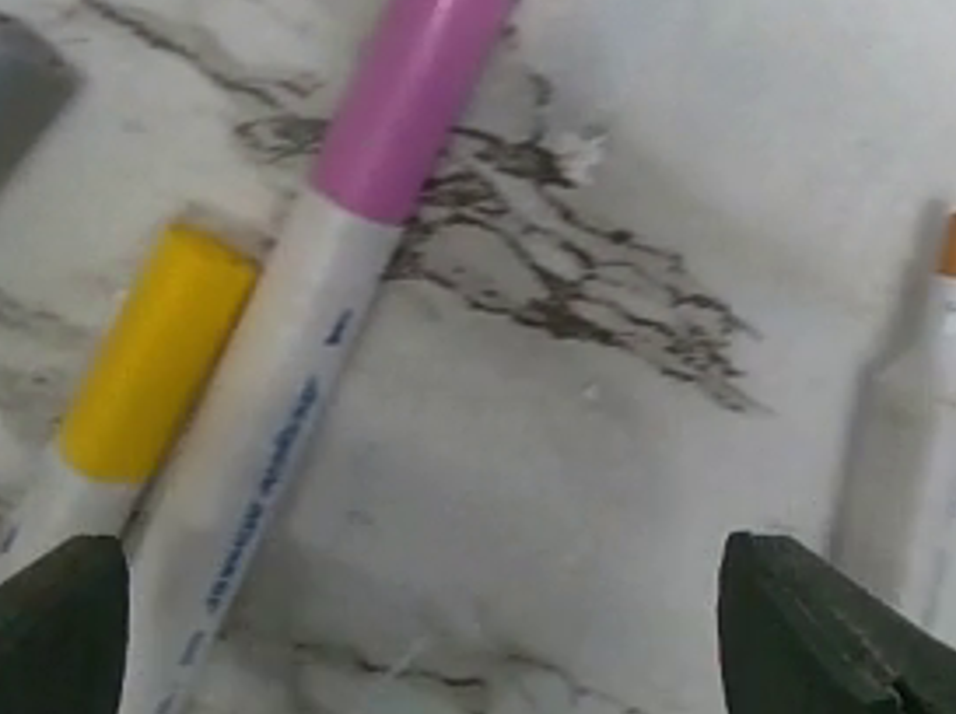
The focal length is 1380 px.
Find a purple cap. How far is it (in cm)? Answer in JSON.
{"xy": [435, 33], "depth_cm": 15.1}
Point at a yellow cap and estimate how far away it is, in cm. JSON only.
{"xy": [166, 341], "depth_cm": 16.1}
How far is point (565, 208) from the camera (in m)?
0.165
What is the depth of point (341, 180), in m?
0.155
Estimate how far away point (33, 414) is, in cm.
17.2
